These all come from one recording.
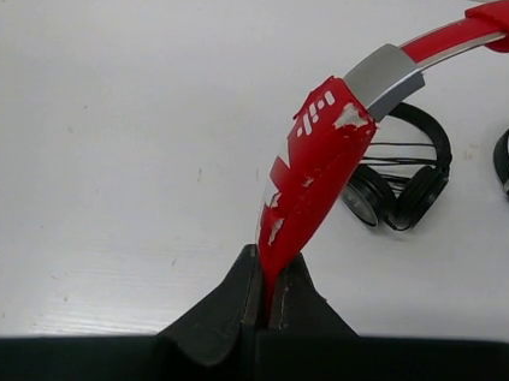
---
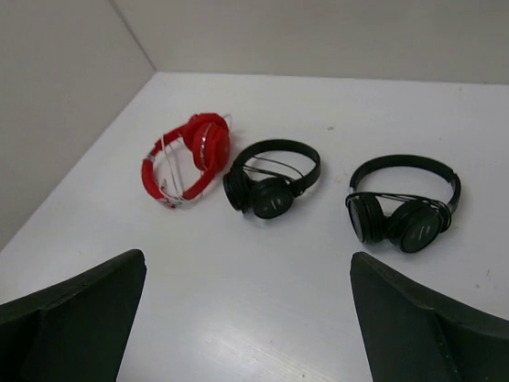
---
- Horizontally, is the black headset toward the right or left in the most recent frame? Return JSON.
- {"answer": "right"}
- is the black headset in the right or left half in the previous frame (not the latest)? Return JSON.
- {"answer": "right"}
